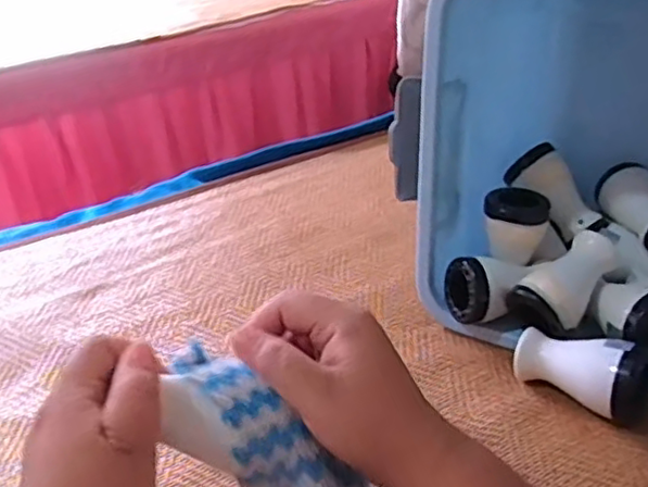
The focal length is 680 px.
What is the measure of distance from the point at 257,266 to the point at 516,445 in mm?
315

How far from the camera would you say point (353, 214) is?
2.493 feet

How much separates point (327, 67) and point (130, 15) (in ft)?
1.467

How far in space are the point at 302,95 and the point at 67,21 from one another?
1.820 ft

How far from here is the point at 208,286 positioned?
667 millimetres

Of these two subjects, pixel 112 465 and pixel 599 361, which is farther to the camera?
pixel 599 361

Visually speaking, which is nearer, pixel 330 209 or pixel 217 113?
pixel 330 209

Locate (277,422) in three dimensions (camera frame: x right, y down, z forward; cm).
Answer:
(-2.4, 9.1, 34.5)

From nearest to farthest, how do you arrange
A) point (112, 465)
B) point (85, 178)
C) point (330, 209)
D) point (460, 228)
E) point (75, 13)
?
point (112, 465), point (460, 228), point (330, 209), point (85, 178), point (75, 13)

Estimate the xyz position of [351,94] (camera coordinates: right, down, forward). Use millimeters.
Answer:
(61, -332, 1504)

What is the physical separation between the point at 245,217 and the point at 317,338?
1.357 ft

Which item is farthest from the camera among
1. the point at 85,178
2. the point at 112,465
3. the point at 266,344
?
the point at 85,178

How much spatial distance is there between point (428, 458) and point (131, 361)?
153 mm

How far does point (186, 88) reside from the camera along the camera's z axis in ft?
4.347

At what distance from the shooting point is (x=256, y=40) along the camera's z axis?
1.339 metres

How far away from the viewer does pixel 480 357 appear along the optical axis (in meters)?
0.578

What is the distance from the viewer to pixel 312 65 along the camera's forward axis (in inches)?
57.11

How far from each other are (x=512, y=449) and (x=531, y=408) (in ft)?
0.153

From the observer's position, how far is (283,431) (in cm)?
34.5

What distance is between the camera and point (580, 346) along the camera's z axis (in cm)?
50.9

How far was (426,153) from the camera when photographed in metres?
0.570

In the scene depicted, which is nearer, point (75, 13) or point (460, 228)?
point (460, 228)

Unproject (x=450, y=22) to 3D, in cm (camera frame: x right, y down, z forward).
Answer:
(10.1, -17.5, 53.1)
